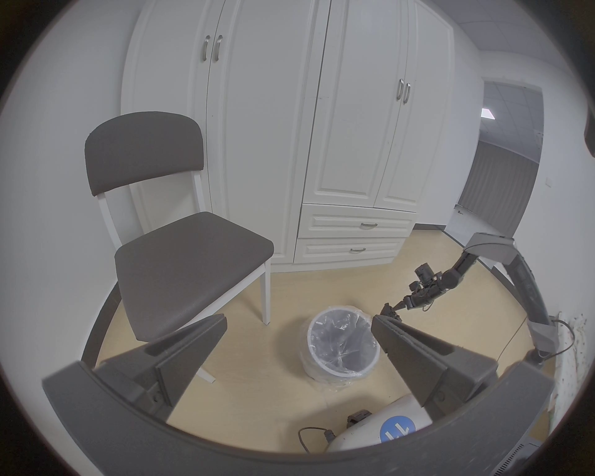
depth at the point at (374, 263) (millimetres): 1085
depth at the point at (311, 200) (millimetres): 723
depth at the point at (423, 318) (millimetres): 726
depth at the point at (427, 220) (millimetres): 1749
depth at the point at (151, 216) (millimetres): 584
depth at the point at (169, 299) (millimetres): 247
